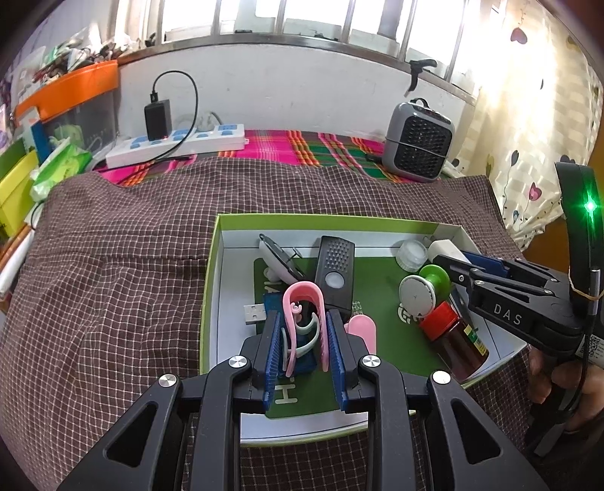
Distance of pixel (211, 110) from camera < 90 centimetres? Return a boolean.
True
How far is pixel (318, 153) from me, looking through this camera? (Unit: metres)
0.367 metres
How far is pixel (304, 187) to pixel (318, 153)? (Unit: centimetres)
15.8 centimetres
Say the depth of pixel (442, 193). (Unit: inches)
12.0 inches
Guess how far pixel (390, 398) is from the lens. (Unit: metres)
0.056 metres
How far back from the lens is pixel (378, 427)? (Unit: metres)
0.046 metres
